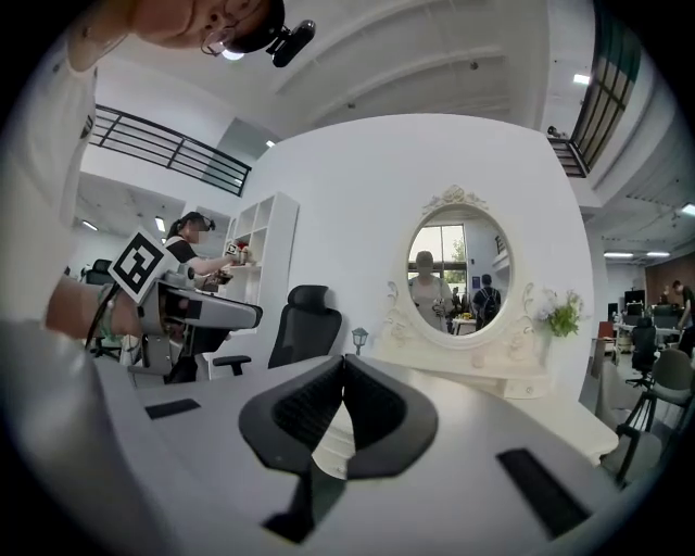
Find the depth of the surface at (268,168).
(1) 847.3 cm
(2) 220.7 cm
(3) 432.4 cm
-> (2) 220.7 cm
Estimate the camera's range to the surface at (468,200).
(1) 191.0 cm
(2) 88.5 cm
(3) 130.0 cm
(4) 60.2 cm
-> (4) 60.2 cm
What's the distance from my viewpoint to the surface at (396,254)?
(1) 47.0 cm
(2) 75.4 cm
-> (2) 75.4 cm
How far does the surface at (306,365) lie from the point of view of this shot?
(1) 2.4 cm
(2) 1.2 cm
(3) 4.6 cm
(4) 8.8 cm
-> (4) 8.8 cm
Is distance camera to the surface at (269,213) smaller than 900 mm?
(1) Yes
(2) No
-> (2) No
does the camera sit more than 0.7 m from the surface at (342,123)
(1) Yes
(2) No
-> (1) Yes
